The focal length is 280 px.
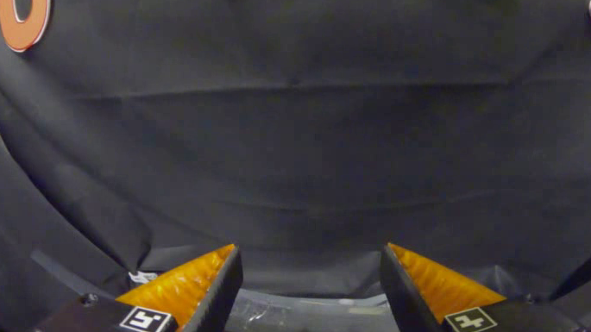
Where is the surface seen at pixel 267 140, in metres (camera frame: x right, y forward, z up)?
(-0.042, 0.414, 0.044)

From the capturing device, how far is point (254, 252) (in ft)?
2.403

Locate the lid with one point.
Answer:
[317,326]

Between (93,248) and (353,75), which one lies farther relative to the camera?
(93,248)

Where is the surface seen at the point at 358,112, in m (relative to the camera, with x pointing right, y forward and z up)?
(0.082, 0.352, 0.080)

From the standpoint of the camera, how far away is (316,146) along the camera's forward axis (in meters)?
0.409

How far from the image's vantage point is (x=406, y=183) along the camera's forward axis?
450mm

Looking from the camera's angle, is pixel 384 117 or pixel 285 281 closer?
pixel 384 117

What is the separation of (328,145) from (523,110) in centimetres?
31.0

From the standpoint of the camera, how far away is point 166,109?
0.400 m

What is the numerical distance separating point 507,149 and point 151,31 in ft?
1.900

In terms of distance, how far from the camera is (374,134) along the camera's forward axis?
37.7cm

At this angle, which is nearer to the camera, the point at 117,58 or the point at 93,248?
the point at 117,58

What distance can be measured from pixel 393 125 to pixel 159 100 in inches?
13.94

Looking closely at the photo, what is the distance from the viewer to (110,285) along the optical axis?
0.833m

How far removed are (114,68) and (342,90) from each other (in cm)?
35.9

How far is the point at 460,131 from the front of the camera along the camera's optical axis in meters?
0.349

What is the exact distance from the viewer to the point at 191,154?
475 millimetres
